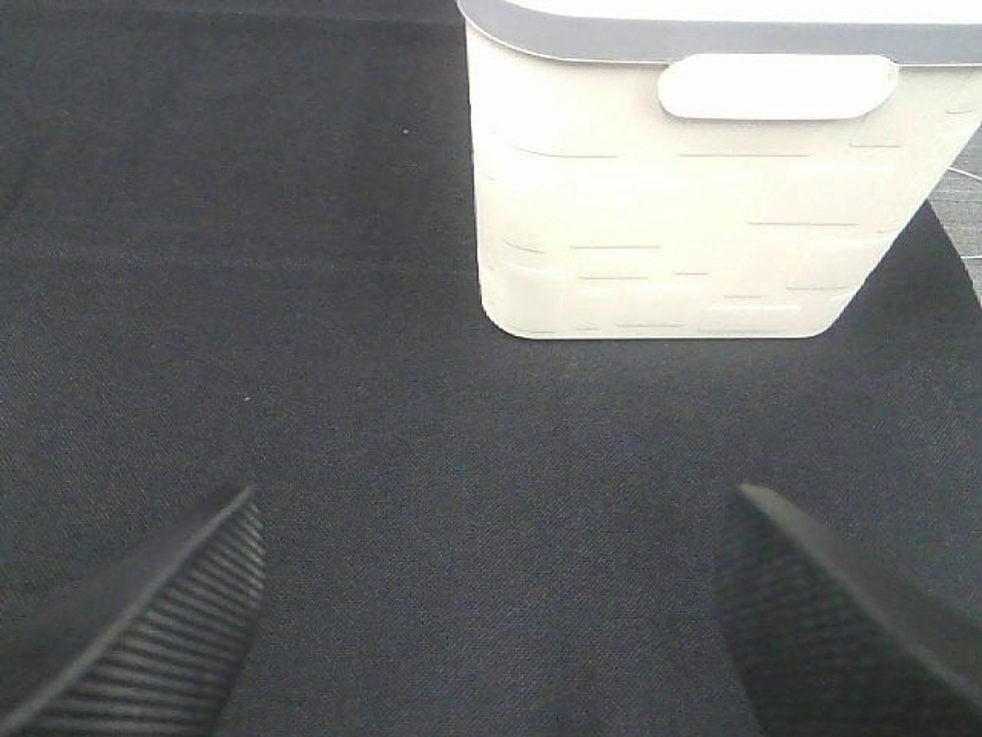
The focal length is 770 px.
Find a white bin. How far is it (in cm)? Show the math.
Pixel: (662, 200)
Edge pixels: (474, 169), (947, 169)
Span in pixels = 947 − 474 = 473 px
Real span ≈ 20.9 cm
Distance from the camera = focal length × real span / span in pixels = 770 × 20.9 / 473 = 34.0 cm
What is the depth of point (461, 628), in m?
0.354
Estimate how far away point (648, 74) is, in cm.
29.2
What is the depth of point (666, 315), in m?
0.429
